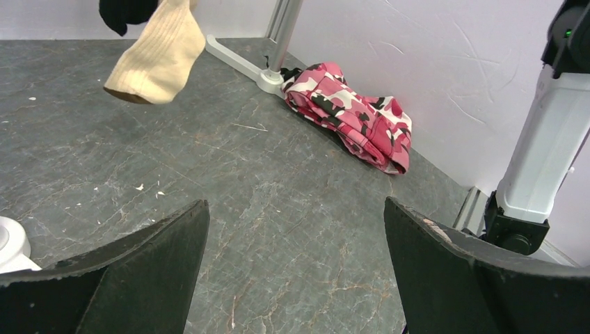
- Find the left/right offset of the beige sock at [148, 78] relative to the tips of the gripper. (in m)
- 0.171 m left
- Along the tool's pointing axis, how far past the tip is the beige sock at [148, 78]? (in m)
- around 0.220 m
